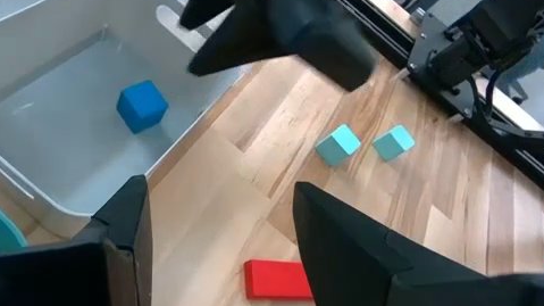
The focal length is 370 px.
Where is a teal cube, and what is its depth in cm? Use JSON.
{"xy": [341, 143], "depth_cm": 38.7}
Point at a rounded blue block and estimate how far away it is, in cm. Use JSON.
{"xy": [141, 102], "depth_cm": 30.5}
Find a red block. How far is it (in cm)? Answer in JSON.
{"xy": [277, 281], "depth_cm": 29.8}
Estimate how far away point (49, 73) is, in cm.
31.5
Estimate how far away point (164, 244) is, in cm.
28.7
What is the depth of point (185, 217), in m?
0.306
